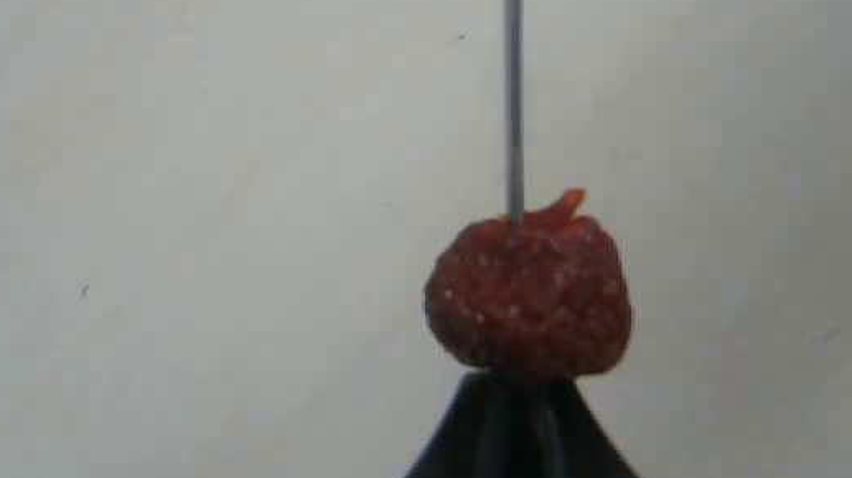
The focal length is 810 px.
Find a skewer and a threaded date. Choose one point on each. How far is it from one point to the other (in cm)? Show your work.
Skewer: at (511, 22), depth ≈ 24.4 cm
Threaded date: at (528, 299), depth ≈ 10.4 cm
Difference in the image plane ≈ 6.9 cm
Depth difference = 24.4 - 10.4 = 14.0 cm
Total distance = √(difference in the image plane² + depth difference²) = √(6.9² + 14.0²) = 15.6 cm
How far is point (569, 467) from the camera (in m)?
0.087
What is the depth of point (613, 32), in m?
0.236
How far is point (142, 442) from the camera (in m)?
0.294
